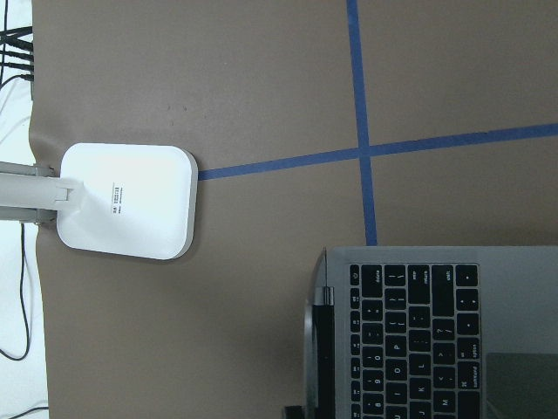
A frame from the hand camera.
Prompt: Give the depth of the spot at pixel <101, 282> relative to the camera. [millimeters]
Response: It's about 467 mm away.

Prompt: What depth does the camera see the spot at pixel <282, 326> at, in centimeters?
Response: Maybe 39.7 cm.

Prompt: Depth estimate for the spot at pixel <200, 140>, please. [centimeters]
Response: Close to 43.1 cm.

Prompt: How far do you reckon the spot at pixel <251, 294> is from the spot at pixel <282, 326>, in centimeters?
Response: Close to 4.3 cm.

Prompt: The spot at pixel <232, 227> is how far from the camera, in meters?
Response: Depth: 0.417 m.

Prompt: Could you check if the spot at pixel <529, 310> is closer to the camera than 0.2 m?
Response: No

